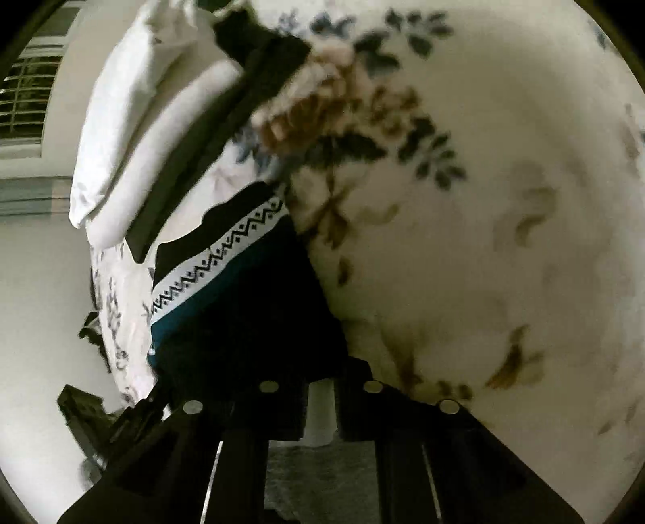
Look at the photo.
Which one is deeper in the image, the spot at x=174, y=179 or the spot at x=200, y=136?
The farther one is the spot at x=174, y=179.

How distant is the spot at x=128, y=186 from the spot at x=200, y=136 in centimetres?
8.9 cm or so.

Find the depth of the spot at x=128, y=186. Measure in centimetres.
Approximately 17.2 cm.

